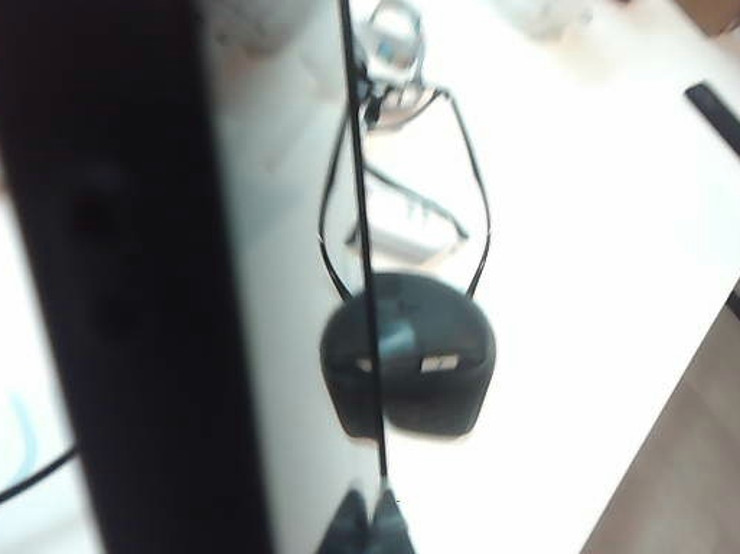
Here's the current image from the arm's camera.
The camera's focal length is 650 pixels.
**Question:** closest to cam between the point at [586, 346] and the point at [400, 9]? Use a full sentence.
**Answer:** The point at [586, 346] and the point at [400, 9] differ in depth, and the closer of them is the point at [586, 346].

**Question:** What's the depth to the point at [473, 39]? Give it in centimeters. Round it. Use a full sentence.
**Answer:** The estimated depth of the point at [473, 39] from the camera is 58 cm.

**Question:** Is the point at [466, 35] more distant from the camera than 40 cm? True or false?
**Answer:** True

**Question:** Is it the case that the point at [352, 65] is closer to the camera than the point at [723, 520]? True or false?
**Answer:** True

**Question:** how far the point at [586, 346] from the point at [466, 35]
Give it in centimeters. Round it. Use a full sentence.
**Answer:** The distance separating the point at [586, 346] and the point at [466, 35] is roughly 31 cm.

